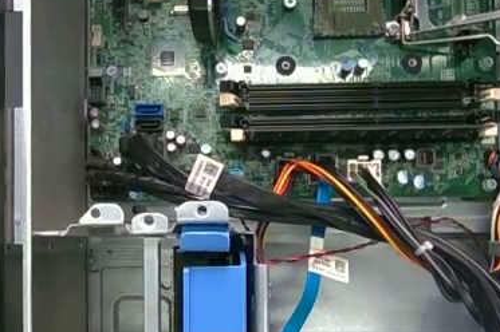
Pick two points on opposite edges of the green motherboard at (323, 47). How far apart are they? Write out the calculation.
True span ≈ 24.4 cm
Edges: (90, 47), (495, 47)
Span in pixels = 495 - 90 = 405 px
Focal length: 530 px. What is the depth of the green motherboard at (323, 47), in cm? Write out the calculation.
Distance = focal length · true span / span in pixels = 530 · 24.4 / 405 = 31.9 cm
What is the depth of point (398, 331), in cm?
33.1
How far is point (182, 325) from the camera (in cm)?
18.1
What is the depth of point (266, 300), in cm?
19.0
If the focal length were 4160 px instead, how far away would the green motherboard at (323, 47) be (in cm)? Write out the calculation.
Distance = focal length · true span / span in pixels = 4160 · 24.4 / 405 = 250.6 cm
